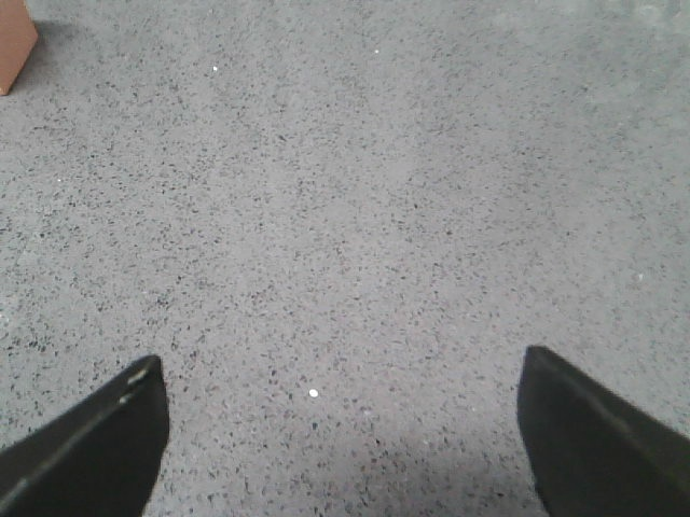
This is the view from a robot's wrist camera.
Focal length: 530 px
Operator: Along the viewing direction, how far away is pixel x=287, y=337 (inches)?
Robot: 11.0
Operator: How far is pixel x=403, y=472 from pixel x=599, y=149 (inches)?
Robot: 10.1
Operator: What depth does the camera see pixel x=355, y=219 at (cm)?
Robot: 32.1
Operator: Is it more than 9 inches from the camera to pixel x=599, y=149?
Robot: Yes.
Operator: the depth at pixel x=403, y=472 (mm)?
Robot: 248
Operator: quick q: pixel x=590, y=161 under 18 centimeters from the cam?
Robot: No.
